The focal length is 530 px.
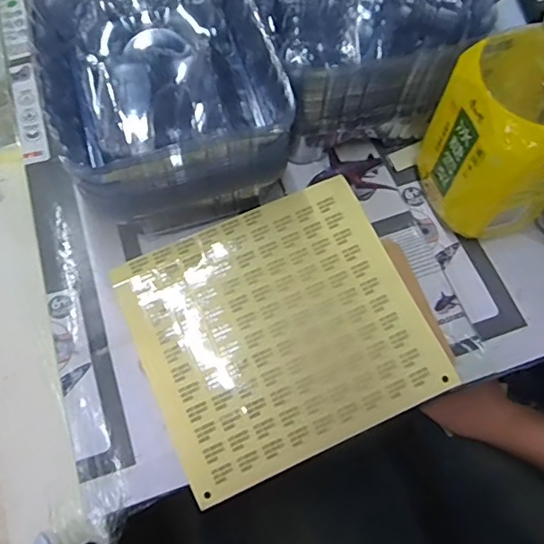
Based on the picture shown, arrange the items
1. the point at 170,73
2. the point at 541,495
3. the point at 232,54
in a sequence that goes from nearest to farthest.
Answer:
the point at 170,73, the point at 232,54, the point at 541,495

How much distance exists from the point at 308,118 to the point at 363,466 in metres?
0.317

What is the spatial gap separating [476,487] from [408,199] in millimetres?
266

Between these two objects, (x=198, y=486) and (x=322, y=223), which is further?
(x=322, y=223)

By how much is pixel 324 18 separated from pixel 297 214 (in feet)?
0.516

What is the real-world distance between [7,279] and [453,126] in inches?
14.37

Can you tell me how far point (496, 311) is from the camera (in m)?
0.432

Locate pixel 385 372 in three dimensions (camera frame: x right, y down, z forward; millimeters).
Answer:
(84, 74, 409)

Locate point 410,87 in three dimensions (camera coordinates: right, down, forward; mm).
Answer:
(105, -140, 398)

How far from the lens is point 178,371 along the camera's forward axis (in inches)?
15.60

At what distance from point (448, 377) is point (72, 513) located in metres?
0.285

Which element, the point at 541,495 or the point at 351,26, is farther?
the point at 541,495

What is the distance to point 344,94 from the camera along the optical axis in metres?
0.385

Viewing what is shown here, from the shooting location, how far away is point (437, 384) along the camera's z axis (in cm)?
40.9

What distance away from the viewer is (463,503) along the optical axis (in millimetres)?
503

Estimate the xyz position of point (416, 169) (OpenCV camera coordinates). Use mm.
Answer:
(127, -91, 469)

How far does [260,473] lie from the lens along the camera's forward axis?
39.0cm

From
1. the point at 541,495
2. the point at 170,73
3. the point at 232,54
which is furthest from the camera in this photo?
the point at 541,495

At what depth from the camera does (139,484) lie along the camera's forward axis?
1.253ft

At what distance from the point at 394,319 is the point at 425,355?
3.4 centimetres

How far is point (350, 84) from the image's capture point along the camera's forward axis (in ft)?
1.239

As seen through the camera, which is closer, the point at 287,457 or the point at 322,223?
the point at 287,457

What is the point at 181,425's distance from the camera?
15.32 inches
